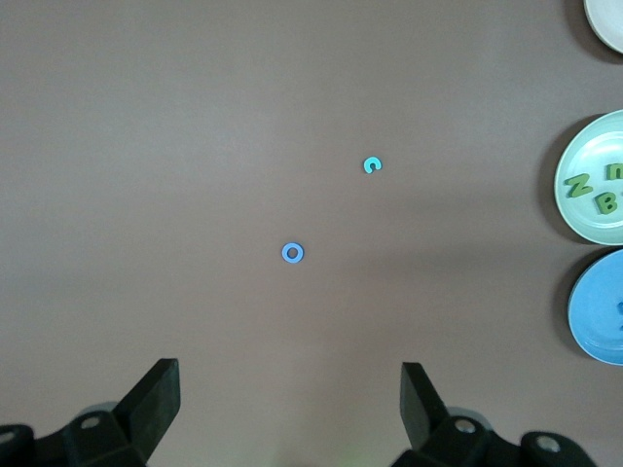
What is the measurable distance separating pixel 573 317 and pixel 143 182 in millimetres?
716

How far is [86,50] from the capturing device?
21.76 inches

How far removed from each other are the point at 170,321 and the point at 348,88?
47.0 centimetres

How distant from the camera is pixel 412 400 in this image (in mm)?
132

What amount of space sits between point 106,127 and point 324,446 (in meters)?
0.642

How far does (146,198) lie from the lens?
23.32 inches

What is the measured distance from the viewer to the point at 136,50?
55.1cm

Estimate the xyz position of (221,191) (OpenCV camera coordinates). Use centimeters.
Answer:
(-14.5, -7.3, 58.8)

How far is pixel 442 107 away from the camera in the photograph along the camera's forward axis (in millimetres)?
557

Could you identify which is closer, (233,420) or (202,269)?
(202,269)

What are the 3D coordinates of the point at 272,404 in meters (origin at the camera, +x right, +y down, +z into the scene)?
(-0.074, 0.290, 0.654)

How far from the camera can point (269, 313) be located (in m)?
0.624

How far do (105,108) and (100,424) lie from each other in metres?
0.581

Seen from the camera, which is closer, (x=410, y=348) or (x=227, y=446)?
(x=410, y=348)

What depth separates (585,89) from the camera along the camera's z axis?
0.549 metres

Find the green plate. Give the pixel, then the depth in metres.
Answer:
[604, 145], 0.557 metres

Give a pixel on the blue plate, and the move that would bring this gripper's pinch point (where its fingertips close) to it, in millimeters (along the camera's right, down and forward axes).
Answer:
(593, 321), offset (463, 74, 443)

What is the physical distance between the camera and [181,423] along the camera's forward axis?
2.183 feet

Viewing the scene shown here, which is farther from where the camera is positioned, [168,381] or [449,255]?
[449,255]
